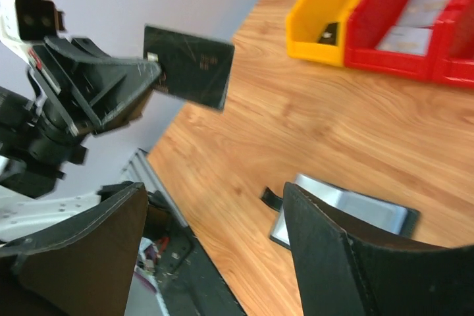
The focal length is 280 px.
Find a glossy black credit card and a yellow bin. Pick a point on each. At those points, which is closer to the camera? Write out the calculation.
Glossy black credit card: at (195, 58), depth ≈ 22.1 cm
Yellow bin: at (316, 18), depth ≈ 49.8 cm
Comparison: 22.1 < 49.8
Closer: glossy black credit card
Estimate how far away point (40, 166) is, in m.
0.343
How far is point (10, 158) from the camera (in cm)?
36.0
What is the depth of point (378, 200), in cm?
32.9
